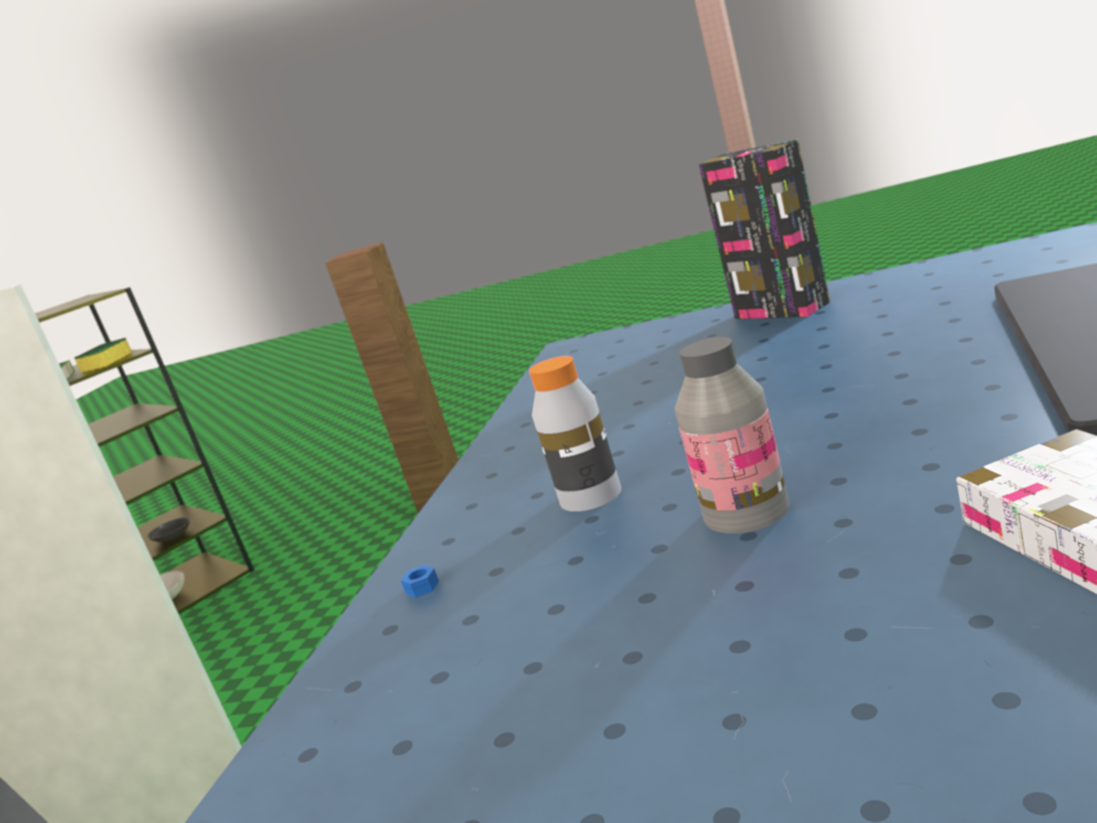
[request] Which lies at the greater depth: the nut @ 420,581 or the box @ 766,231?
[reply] box
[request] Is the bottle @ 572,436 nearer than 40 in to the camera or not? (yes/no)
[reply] yes
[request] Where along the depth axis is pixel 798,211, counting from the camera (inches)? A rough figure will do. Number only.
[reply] 34
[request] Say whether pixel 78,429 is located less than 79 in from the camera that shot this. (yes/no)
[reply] yes
